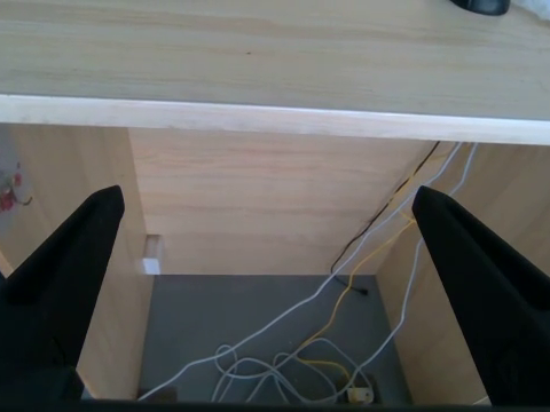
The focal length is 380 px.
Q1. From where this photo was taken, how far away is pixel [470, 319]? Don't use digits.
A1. one hundred four millimetres

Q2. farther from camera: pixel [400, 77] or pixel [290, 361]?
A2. pixel [290, 361]

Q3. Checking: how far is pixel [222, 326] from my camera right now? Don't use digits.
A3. one thousand one hundred fifty-one millimetres

